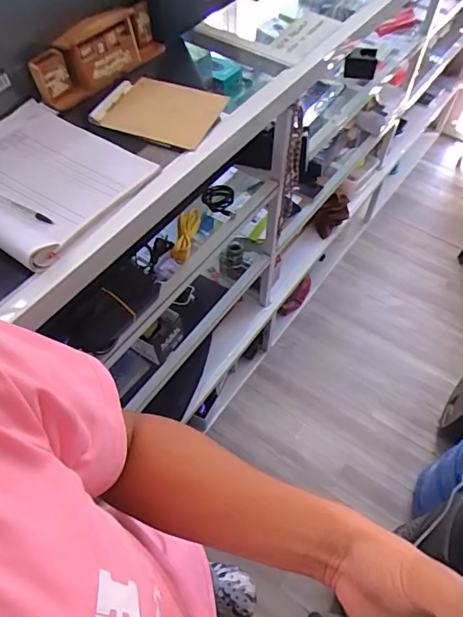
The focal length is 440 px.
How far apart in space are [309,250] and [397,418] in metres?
0.631

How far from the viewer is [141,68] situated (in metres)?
0.690

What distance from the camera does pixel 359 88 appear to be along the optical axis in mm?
1136

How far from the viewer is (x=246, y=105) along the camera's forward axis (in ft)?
2.251

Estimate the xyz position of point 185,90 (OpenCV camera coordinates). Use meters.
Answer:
(-0.066, -0.317, 0.652)

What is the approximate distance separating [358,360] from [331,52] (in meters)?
1.077

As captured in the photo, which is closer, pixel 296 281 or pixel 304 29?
pixel 304 29

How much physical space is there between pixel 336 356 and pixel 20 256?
1.314 metres

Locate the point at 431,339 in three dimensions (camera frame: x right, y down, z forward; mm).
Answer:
(750, 116, 1654)

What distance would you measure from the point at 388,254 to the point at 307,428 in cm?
83.5

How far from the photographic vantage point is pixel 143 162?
1.938 feet

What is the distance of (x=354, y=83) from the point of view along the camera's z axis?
44.53 inches

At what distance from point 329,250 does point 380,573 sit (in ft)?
5.126

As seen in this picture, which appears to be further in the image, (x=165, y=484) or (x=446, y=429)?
(x=446, y=429)

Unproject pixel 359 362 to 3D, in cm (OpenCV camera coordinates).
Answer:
(47.0, 19.9, 161.8)

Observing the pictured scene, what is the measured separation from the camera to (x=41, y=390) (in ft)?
0.819

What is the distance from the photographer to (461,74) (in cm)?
189.8

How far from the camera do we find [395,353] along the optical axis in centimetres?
163.2

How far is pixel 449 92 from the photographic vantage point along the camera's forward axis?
6.349 feet

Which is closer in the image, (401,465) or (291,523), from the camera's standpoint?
(291,523)

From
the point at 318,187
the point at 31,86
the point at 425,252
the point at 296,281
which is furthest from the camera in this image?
the point at 425,252

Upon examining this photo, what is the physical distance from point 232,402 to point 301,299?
0.471m

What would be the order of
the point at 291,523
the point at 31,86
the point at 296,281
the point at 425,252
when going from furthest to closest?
the point at 425,252
the point at 296,281
the point at 31,86
the point at 291,523
